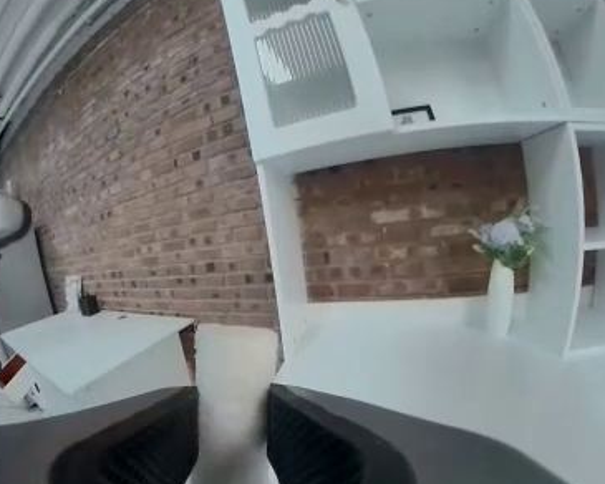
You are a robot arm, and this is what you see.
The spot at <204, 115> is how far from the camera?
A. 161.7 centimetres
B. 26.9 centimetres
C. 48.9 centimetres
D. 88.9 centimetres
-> D.
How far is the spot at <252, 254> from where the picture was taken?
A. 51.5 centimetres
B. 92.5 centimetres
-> B.
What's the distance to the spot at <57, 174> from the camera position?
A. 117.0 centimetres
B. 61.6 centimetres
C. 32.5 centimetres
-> A.
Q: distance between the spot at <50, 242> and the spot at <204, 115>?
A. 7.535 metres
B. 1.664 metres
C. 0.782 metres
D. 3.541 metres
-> B.
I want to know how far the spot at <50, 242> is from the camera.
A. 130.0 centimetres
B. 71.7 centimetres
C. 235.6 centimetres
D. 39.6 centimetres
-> A.
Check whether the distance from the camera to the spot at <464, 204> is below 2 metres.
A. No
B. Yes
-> B.
